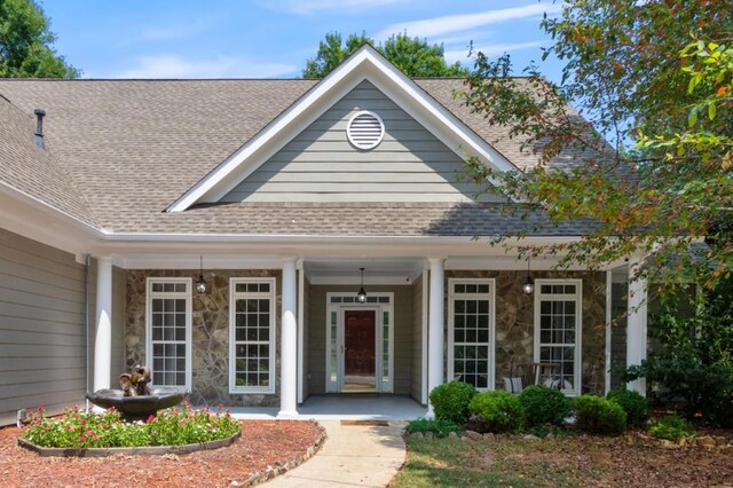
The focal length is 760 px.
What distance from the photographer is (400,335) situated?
16219mm

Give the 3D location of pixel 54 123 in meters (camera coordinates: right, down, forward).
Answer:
(-6.23, -2.41, 15.17)

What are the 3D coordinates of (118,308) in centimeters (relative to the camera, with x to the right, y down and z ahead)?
(-421, 110, 1291)

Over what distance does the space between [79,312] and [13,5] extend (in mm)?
22997

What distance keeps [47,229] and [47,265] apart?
67 cm

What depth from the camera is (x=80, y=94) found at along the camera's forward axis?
666 inches

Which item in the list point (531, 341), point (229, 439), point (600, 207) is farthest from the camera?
point (531, 341)

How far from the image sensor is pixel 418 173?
1220cm

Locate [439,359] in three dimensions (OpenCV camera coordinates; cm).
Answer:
(111, 175, 1156)

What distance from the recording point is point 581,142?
30.7 feet

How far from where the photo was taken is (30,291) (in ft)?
33.4

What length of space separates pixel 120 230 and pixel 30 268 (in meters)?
1.41

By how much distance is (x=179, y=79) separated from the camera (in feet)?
58.9

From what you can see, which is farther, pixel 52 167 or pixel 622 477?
pixel 52 167

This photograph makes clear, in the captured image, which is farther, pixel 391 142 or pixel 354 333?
pixel 354 333

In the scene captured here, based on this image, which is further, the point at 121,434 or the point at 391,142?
the point at 391,142

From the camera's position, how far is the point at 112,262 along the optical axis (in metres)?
12.1

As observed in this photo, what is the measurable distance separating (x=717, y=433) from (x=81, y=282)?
9693 millimetres

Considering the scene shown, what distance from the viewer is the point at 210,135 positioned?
14820 mm

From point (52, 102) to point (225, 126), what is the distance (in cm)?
412

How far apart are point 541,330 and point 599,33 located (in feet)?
22.0

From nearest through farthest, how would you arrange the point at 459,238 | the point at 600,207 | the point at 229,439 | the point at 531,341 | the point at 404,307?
the point at 600,207
the point at 229,439
the point at 459,238
the point at 531,341
the point at 404,307

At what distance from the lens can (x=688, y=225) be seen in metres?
6.98
